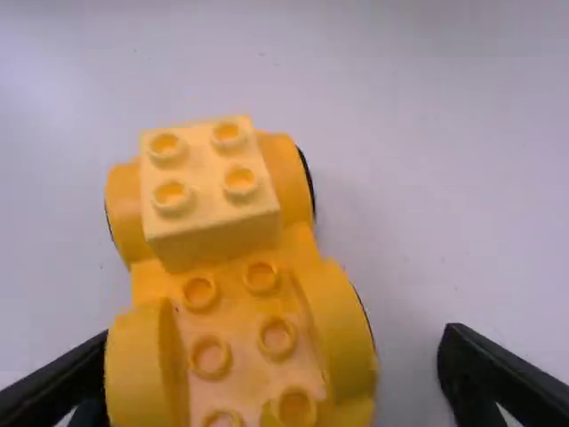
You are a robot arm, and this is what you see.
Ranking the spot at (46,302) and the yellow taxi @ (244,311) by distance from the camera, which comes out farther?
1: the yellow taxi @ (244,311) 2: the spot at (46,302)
2: the spot at (46,302)
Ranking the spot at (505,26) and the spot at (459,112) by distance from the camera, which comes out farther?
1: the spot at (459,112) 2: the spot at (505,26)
2: the spot at (505,26)
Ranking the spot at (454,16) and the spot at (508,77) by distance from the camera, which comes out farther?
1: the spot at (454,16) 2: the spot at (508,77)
1: the spot at (454,16)
